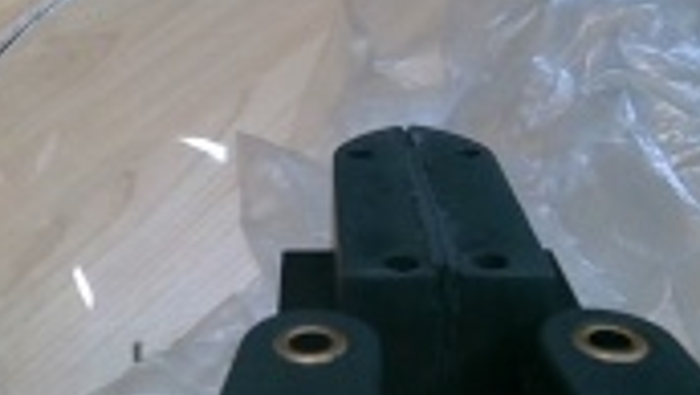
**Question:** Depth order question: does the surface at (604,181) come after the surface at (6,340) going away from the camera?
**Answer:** No

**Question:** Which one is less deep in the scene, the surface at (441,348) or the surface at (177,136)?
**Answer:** The surface at (441,348)

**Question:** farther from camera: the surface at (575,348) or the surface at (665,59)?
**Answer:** The surface at (665,59)

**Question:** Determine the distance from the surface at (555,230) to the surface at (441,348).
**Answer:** ~5.7 centimeters

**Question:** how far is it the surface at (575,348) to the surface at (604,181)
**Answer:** ~6.9 centimeters

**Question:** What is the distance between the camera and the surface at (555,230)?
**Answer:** ~13.5 centimeters

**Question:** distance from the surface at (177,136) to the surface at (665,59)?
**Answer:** ~23.3 centimeters

